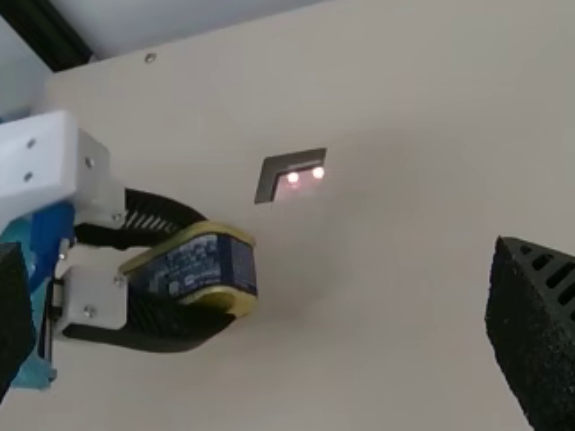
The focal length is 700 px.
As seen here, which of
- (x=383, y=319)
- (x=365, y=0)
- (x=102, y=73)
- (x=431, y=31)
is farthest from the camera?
(x=102, y=73)

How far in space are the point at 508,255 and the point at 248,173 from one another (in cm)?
52.9

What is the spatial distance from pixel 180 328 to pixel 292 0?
1.661ft

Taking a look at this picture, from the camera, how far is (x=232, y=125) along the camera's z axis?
2.234ft

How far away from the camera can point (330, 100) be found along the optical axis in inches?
25.23

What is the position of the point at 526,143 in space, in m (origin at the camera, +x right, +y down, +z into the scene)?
(0.177, -0.053, 0.518)

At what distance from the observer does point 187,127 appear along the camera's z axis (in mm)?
712

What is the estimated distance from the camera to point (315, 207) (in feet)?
1.89

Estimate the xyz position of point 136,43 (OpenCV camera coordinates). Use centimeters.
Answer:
(-18.8, -21.3, 89.2)

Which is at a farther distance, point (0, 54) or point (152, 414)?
point (0, 54)

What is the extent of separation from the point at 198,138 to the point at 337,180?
177 mm

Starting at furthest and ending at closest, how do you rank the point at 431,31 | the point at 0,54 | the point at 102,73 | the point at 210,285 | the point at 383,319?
1. the point at 0,54
2. the point at 102,73
3. the point at 431,31
4. the point at 383,319
5. the point at 210,285

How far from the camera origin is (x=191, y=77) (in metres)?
0.76

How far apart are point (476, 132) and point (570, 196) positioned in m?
0.10

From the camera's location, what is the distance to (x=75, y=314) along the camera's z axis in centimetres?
34.1

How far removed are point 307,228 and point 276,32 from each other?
26.4 centimetres

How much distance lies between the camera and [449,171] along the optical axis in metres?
0.54

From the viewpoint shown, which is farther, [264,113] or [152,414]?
[264,113]

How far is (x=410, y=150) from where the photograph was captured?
22.19 inches

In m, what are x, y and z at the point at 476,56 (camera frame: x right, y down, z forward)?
(0.158, -0.132, 0.591)

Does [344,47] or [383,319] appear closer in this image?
[383,319]

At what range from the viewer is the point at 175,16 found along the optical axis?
0.84 meters

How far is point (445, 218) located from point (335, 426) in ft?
0.56
